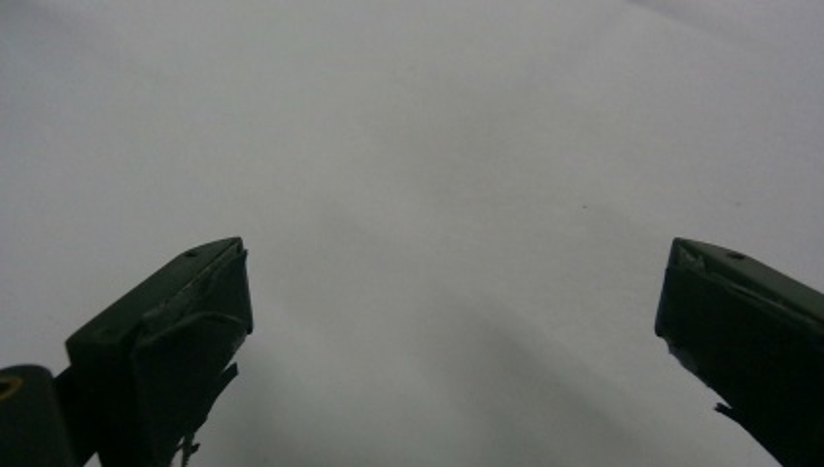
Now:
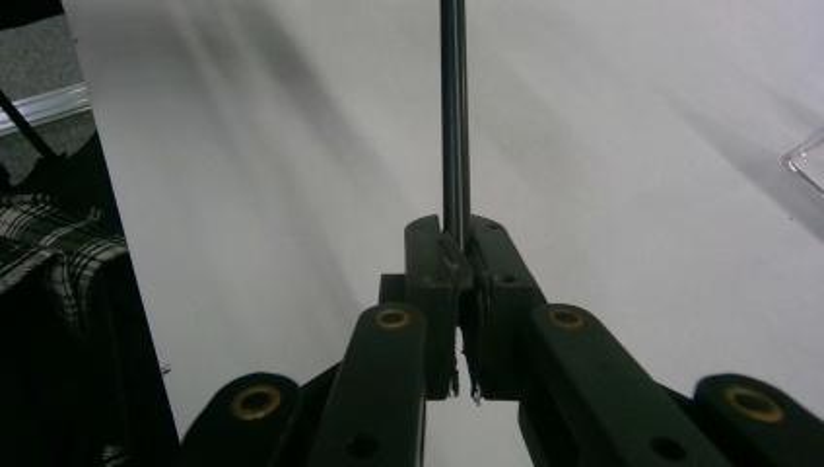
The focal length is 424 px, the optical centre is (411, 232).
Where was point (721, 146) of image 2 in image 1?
out of view
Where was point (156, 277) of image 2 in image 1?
out of view
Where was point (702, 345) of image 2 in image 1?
[389, 50]
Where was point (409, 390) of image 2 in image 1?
on the gripper
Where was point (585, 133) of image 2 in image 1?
out of view
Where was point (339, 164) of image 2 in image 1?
[47, 30]
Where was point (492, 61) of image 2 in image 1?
out of view
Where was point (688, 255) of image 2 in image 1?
out of view
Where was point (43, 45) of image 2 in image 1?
out of view
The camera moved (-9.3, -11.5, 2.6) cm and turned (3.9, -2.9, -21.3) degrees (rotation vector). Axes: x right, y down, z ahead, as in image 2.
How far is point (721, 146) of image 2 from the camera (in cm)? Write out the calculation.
Same point in image 1: out of view, so can't triangulate
Depth ~ 22.8 cm
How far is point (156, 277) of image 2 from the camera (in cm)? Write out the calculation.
Same point in image 1: out of view, so can't triangulate
Depth ~ 17.5 cm
